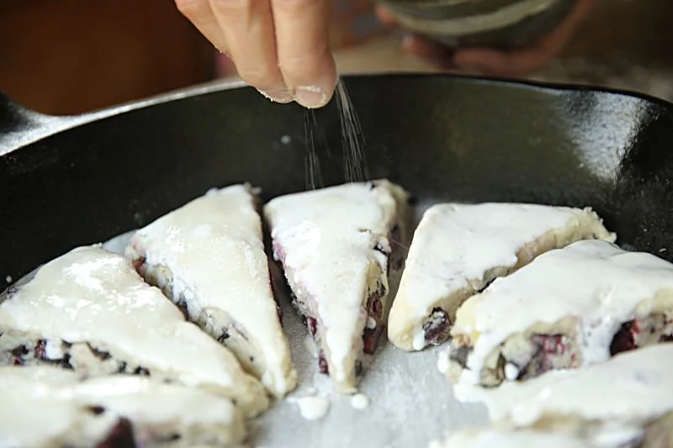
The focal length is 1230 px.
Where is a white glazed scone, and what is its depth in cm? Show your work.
Location: (474, 260)
Edges: (391, 308), (590, 209)
Apparent span = sqrt((590 - 391)^2 + (308 - 209)^2) = 222 px
Real span ≈ 9.3 cm
Depth = focal length * real span / apparent span = 1230 * 9.3 / 222 = 51.5 cm
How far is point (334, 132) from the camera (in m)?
0.589
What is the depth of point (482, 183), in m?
0.581
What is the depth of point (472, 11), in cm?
63.1
